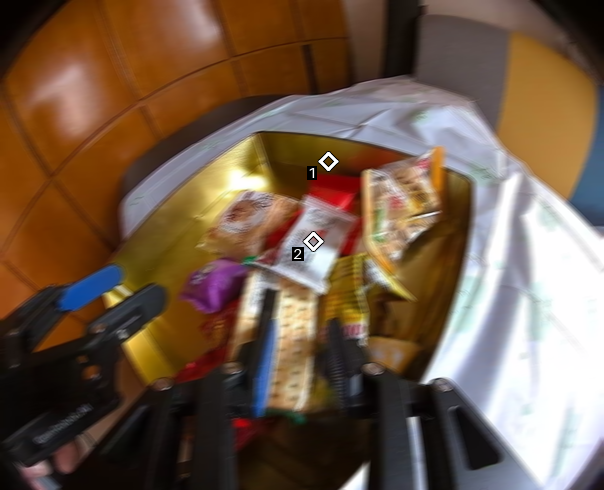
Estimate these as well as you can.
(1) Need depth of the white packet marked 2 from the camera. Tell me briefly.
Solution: 0.162m or so.
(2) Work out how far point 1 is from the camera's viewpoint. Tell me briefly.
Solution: 0.255m.
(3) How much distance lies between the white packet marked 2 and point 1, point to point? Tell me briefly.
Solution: Around 0.143m.
